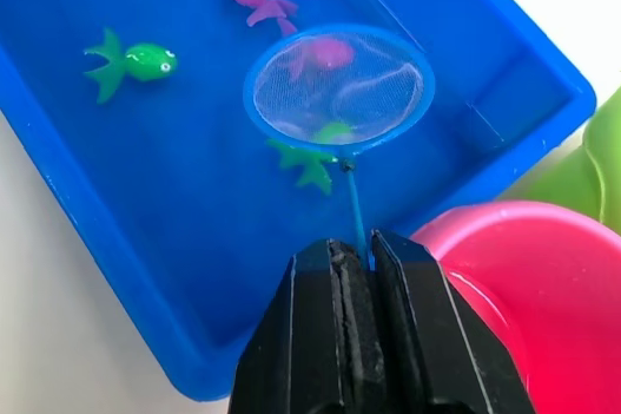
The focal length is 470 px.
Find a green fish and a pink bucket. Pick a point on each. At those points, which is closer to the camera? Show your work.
Green fish: at (146, 61), depth ~ 21.4 cm
Pink bucket: at (592, 324), depth ~ 17.1 cm
Depths: 17.1 < 21.4
Answer: pink bucket
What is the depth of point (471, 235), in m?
0.15
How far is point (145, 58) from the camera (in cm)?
21.4
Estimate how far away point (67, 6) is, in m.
0.22
